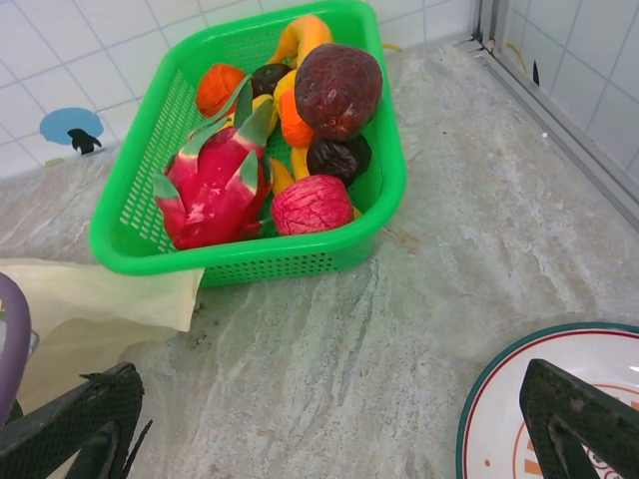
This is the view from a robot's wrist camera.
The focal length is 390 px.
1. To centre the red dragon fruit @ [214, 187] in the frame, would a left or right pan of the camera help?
Left.
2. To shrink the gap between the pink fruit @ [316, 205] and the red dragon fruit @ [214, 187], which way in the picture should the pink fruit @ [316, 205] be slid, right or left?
Left.
